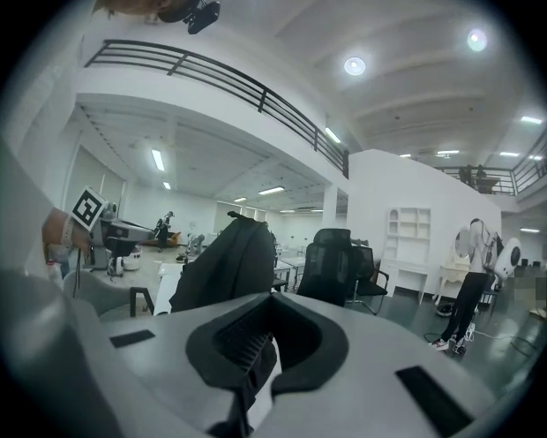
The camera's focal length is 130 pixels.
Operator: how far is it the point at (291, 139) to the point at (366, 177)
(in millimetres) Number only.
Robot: 2359
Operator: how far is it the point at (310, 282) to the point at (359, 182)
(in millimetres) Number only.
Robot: 3315
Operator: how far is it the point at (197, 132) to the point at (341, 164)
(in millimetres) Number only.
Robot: 3714
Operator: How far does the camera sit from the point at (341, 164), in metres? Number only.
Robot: 3.538
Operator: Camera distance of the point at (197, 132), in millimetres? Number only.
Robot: 1843
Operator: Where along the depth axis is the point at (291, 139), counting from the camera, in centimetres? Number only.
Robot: 207.1
